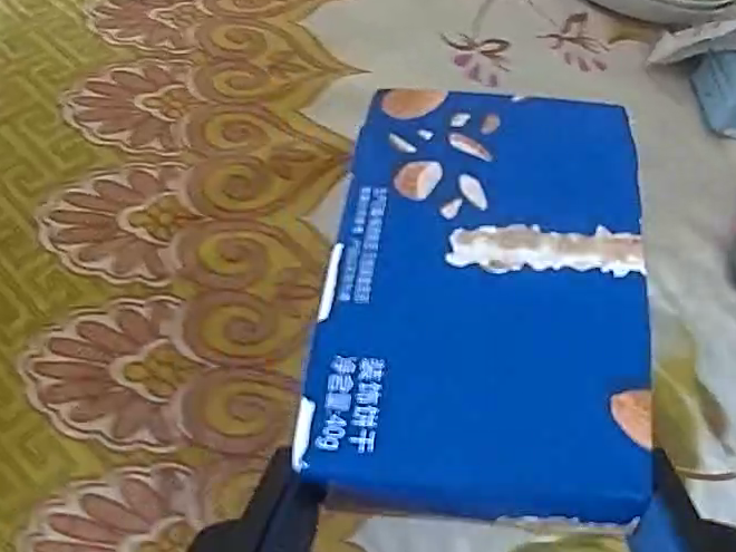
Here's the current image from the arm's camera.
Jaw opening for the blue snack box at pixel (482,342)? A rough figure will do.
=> about 6 centimeters
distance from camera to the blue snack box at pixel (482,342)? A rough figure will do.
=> about 11 centimeters
